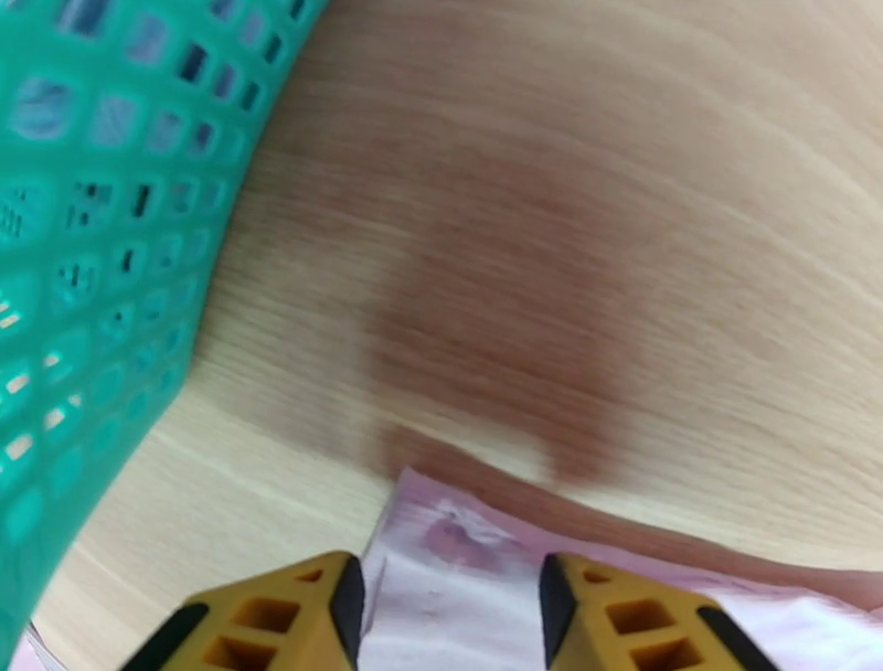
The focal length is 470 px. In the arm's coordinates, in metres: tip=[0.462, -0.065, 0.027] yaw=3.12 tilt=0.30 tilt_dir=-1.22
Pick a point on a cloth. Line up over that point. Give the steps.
Cloth: at (448, 564)
Where the gripper would land: (463, 527)
Error right in the picture: about -0.004 m
Error up in the picture: about -0.013 m
Picture right, in the arm's axes = (cos(yaw), sin(yaw)) = (cos(3.12), sin(3.12)) = (-1.000, 0.022)
Picture up, in the arm's axes = (-sin(yaw), cos(yaw)) = (-0.022, -1.000)
Move = error right * picture right + error up * picture up = -0.004 * (-1.000, 0.022) + (-0.013) * (-0.022, -1.000) = (0.004, 0.013) m
New position = tip + move = (0.462, -0.065) + (0.004, 0.013) = (0.466, -0.052) m
Distance to move = sqrt(0.004^2 + 0.013^2) = 0.014 m
Lined up before moving (within 0.02 m)? 0.014 < 0.02, so yes
